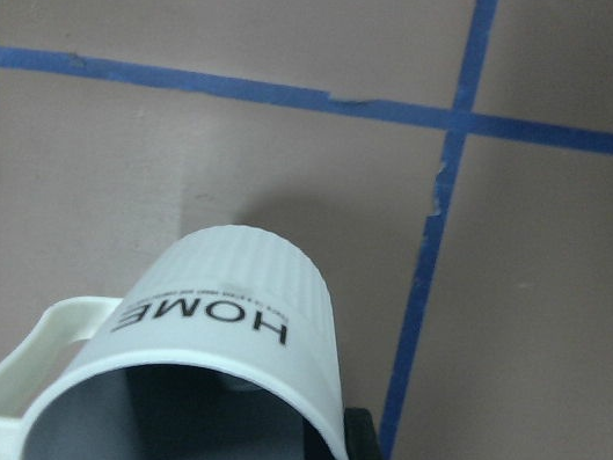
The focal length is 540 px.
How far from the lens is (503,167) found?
0.275 metres

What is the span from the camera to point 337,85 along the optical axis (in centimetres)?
27.1

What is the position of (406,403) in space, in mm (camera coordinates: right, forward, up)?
(56, 298, -97)

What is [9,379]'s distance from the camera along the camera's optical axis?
16.6 centimetres

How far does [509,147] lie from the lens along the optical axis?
273 mm

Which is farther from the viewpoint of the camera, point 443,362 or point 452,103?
point 443,362

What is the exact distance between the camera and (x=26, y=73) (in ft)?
0.907

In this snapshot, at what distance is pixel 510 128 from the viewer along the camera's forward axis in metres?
0.271

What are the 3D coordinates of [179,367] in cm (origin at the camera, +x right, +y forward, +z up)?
(-5.2, 21.7, -5.7)

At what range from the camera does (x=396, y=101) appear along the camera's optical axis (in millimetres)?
271

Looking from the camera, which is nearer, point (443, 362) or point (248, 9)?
point (248, 9)

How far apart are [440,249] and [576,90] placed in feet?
0.331

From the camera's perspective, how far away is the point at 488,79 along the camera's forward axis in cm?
26.8

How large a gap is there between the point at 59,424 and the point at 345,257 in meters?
0.172

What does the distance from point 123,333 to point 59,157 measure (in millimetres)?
188

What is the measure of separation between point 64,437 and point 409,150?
0.663 ft

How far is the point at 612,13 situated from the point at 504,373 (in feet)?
0.618

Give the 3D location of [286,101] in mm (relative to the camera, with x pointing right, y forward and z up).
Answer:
(-10, 274, 65)

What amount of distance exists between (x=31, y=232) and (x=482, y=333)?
251 millimetres

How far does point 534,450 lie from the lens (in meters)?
0.299
